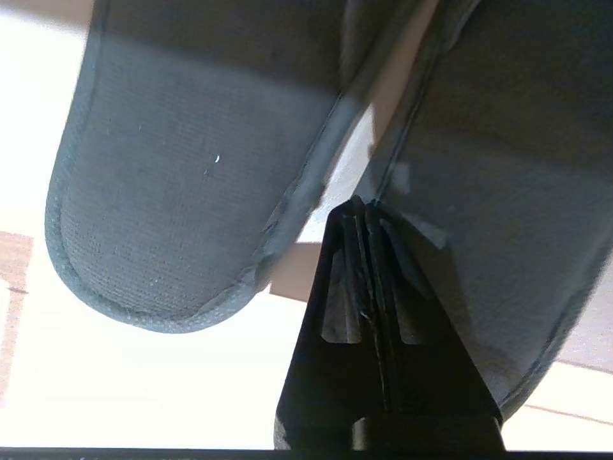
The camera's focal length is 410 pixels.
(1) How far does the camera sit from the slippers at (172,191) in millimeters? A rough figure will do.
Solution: Roughly 133 millimetres
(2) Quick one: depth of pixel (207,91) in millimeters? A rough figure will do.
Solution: Roughly 126 millimetres
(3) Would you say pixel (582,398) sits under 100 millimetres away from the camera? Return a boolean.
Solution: False
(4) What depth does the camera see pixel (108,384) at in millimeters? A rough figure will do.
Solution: Roughly 237 millimetres
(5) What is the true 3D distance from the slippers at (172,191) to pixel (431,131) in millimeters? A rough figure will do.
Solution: Roughly 86 millimetres
